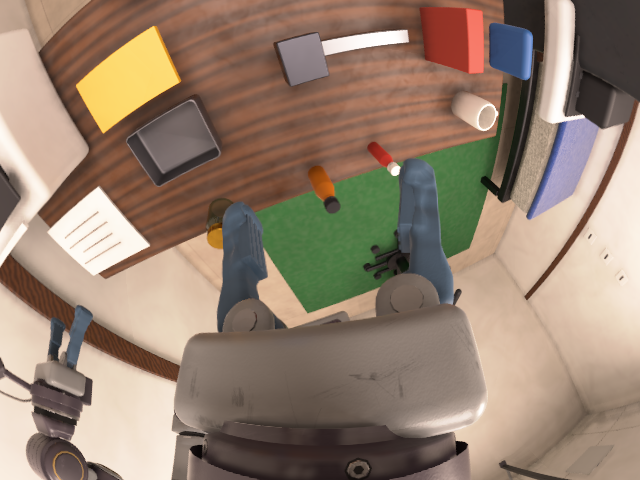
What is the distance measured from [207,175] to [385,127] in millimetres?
396

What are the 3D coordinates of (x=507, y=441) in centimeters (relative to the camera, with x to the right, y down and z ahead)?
(196.8, 211.5, 144.6)

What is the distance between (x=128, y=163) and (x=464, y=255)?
10.321 ft

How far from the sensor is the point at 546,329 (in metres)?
2.030

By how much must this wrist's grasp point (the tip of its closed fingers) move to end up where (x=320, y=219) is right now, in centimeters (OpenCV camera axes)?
(0.1, -11.4, 152.5)

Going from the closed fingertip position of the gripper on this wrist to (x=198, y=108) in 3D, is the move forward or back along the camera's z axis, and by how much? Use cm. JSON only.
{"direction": "forward", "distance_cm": 20.9}

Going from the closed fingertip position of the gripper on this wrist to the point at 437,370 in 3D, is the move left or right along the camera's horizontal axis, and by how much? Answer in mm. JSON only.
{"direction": "right", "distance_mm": 19}

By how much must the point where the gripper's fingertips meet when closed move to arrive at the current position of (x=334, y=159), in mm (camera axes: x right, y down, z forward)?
(30, -155, 406)

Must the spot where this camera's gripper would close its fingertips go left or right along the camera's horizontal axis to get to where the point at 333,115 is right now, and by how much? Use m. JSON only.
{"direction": "right", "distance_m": 0.024}

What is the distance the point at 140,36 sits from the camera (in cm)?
18.9

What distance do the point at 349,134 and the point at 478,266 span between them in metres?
3.223

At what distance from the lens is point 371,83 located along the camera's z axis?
0.417m

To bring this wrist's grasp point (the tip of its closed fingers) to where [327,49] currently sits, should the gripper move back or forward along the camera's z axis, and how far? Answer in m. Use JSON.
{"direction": "forward", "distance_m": 0.210}

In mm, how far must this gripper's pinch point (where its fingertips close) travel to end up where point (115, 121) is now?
377

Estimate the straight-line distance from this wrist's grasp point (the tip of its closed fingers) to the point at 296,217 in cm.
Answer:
147.2

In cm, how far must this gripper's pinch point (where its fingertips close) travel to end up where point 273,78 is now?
37.3

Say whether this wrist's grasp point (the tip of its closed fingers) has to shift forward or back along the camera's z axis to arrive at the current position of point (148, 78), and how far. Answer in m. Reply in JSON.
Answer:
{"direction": "forward", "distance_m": 0.116}

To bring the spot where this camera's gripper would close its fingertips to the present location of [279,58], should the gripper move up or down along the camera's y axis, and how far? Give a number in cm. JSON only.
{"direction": "up", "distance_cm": 23.1}

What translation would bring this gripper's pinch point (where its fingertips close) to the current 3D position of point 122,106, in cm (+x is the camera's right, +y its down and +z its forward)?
(-29.4, -17.5, 12.6)

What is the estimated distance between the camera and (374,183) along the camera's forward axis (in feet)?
5.057
